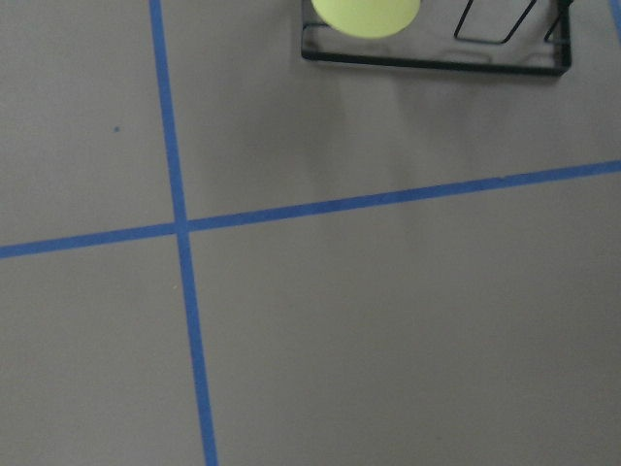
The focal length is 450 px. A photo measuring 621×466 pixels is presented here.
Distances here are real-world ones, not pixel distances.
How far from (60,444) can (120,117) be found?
268 millimetres

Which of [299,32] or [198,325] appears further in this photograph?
[299,32]

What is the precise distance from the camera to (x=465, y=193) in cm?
37.2

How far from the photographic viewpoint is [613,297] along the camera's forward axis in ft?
1.19

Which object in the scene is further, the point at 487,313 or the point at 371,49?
the point at 371,49

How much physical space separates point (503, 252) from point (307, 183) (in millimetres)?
170

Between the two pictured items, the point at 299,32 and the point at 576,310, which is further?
the point at 299,32

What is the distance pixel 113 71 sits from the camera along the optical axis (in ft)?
1.27

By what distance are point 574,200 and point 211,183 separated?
30.1cm

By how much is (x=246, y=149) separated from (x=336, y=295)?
14.2cm

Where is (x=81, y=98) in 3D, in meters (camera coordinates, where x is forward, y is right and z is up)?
(0.384, -0.195, 0.116)

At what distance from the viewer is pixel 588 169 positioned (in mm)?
373

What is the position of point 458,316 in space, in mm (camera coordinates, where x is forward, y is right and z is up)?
(361, 119, -66)

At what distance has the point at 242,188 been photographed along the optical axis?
37.4 cm

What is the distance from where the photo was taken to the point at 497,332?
360mm

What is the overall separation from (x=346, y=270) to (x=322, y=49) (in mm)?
190

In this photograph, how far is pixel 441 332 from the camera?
14.17 inches

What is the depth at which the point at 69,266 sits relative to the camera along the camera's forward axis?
368 millimetres

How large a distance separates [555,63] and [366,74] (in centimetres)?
16.1

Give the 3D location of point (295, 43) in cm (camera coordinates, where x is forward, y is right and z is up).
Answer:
(38.7, -1.3, 16.5)

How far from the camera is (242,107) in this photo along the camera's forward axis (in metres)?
0.38
